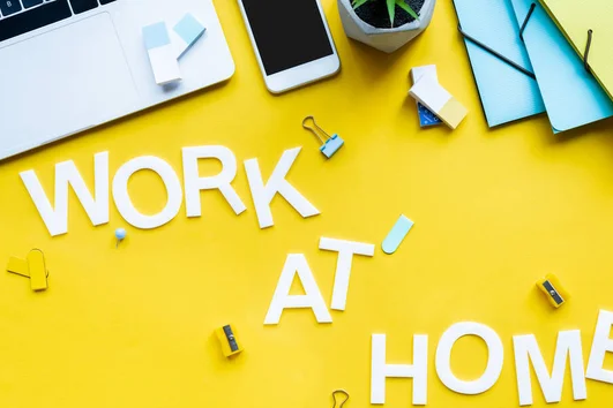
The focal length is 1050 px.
The surface at (409, 317) is at a depth of 871 millimeters.
Looking through the camera, the white 3d letter at (61, 194) is about 872 millimeters away.
From the viewpoint of this photo, the small white eraser at (161, 53) is 843 millimeters away.
